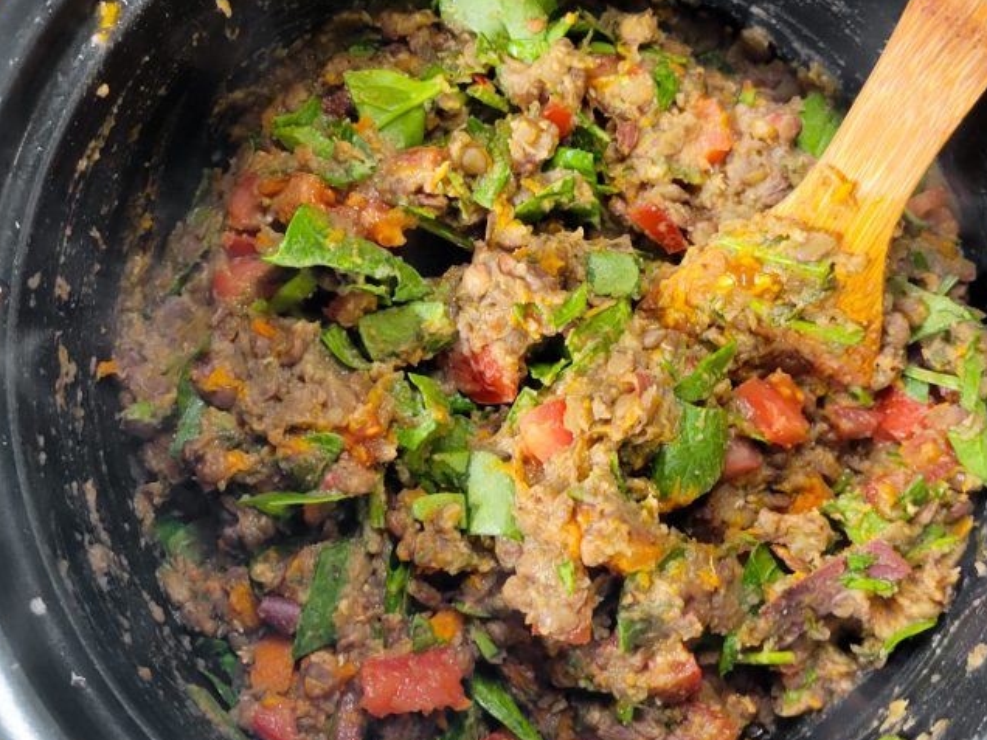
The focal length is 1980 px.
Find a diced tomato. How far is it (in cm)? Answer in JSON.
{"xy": [412, 683], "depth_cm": 46.5}
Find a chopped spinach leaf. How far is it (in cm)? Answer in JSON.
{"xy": [323, 599], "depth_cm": 47.0}
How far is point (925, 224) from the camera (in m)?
0.501
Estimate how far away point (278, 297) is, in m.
0.480
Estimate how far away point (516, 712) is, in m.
0.474
